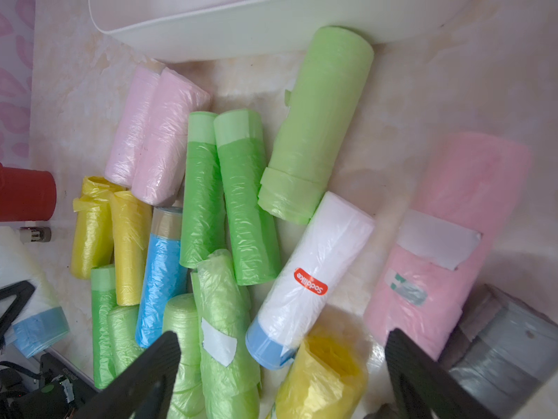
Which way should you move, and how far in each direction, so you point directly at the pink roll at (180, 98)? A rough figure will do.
Needs 0.10 meters left and 0.08 meters up to point at the pink roll at (180, 98).
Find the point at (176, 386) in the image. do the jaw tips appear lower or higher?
In the image, the jaw tips appear higher than the point at (176, 386).
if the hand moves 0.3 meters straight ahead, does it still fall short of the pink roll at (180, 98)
No.
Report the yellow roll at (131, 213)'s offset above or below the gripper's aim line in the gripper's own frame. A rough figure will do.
The up/down offset of the yellow roll at (131, 213) from the tool axis, in the gripper's frame, is 0.04 meters down.
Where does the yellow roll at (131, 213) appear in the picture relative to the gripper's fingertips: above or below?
The yellow roll at (131, 213) appears above the gripper's fingertips in the picture.
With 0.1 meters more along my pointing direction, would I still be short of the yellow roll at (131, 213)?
Yes.
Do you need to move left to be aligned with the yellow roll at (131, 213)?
Yes.
